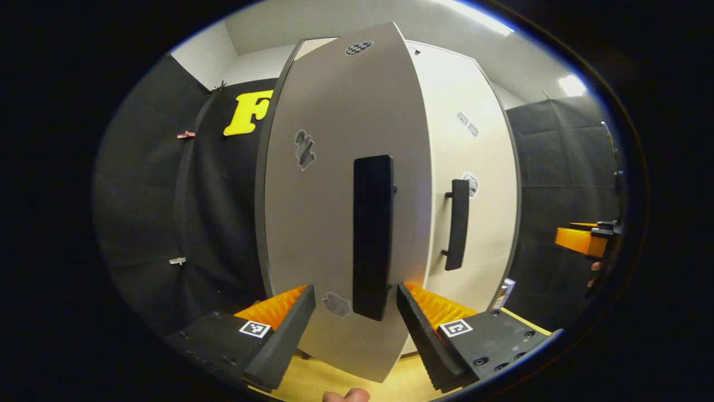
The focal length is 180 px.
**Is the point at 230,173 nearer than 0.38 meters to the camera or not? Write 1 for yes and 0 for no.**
0

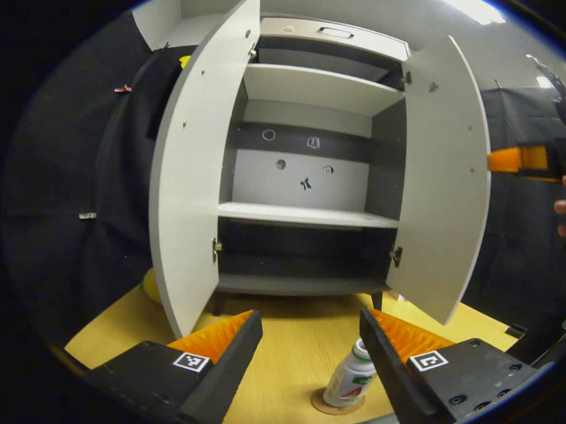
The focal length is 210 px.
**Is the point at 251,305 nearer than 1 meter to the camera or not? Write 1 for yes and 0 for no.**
1

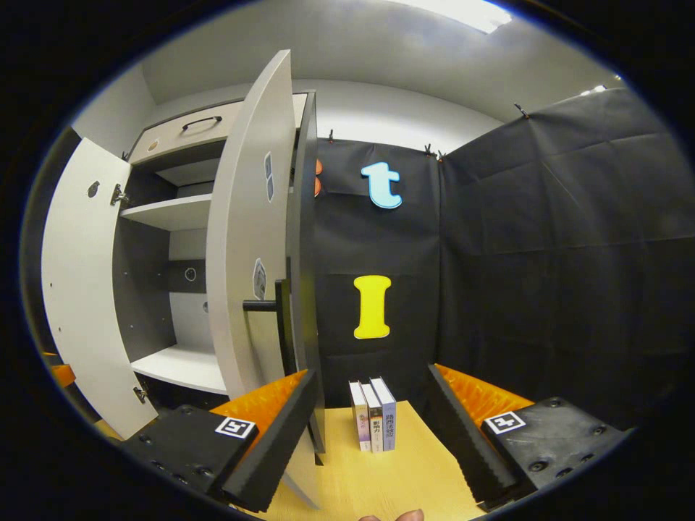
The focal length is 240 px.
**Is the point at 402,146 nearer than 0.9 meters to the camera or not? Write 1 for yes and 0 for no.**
0

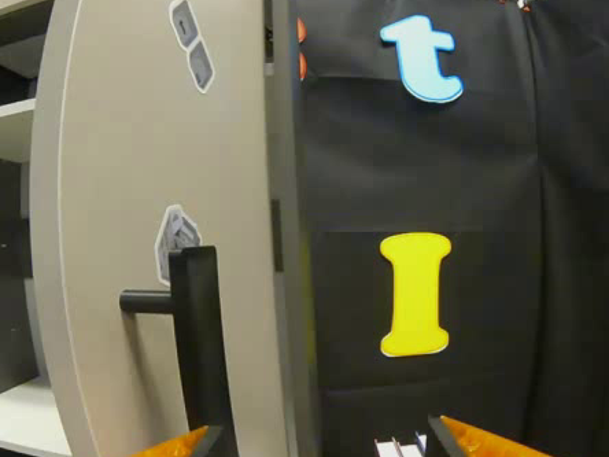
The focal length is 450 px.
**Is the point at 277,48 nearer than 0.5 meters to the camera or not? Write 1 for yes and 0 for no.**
1

